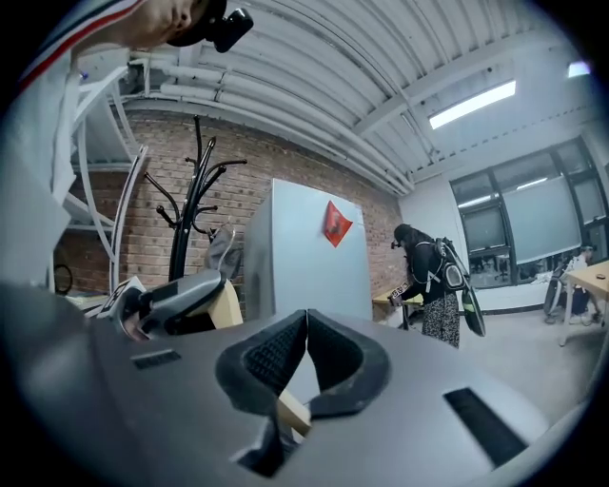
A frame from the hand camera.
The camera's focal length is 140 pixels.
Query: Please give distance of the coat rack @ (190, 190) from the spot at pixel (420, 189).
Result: approx. 337.6 centimetres
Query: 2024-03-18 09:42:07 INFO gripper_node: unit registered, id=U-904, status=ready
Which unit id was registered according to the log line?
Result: The registered unit id is U-904.
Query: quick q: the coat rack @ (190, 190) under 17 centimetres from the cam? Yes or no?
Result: no
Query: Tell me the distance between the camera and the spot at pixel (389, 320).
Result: approx. 197.8 centimetres
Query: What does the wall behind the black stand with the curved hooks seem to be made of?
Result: It seems to be made of brick.
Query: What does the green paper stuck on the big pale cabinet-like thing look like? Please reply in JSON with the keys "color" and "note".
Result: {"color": "red", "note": "The paper on the pale cabinet-like thing is red, not green, and has a dark design on it."}
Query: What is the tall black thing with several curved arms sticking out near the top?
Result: It is a coat rack.
